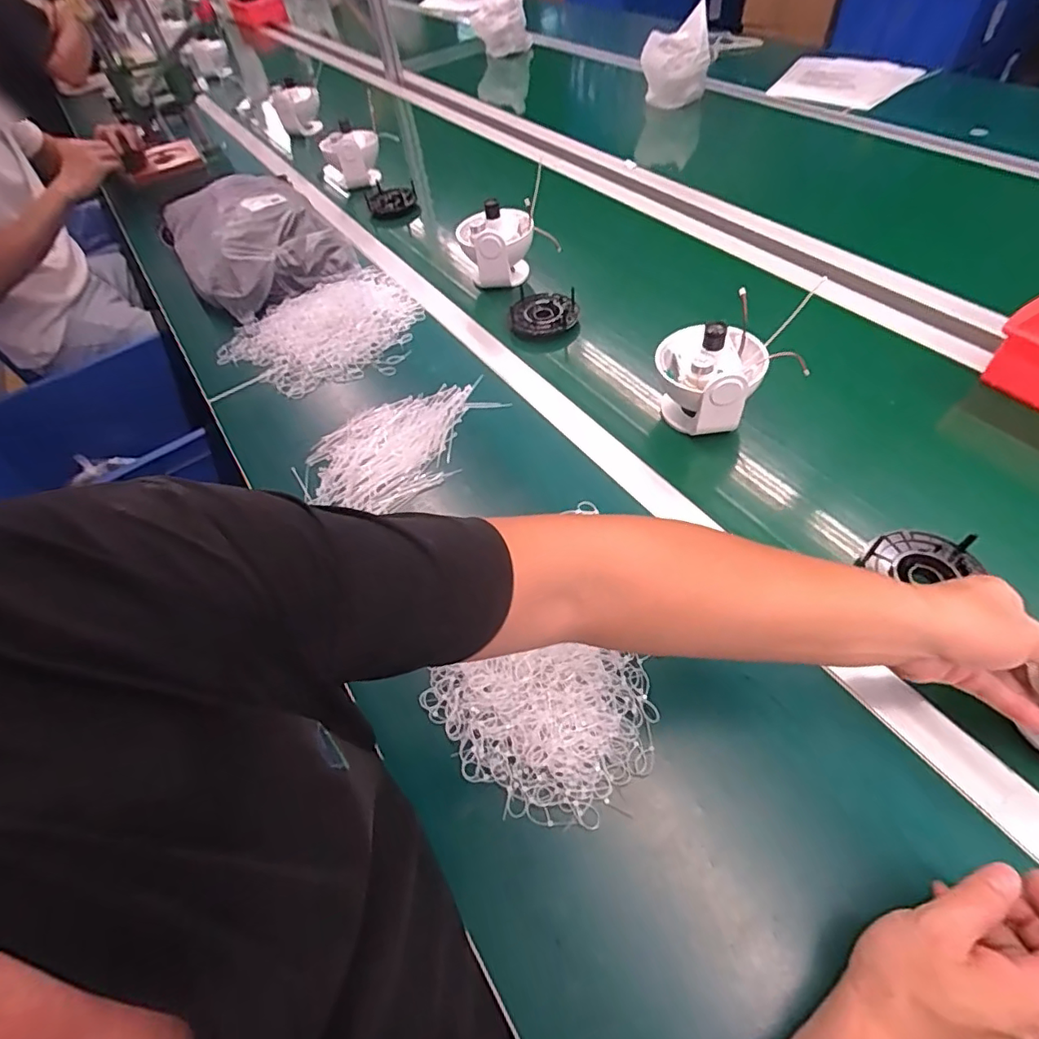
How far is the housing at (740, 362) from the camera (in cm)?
62.3
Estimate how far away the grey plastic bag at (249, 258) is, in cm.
95.4
